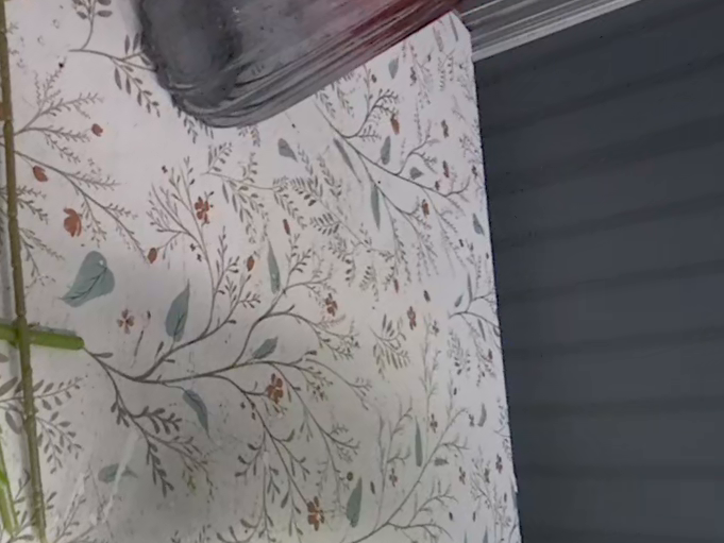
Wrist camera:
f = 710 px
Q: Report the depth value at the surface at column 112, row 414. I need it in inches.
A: 11.5
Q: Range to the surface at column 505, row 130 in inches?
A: 35.5
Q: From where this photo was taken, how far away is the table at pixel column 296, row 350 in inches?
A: 17.4
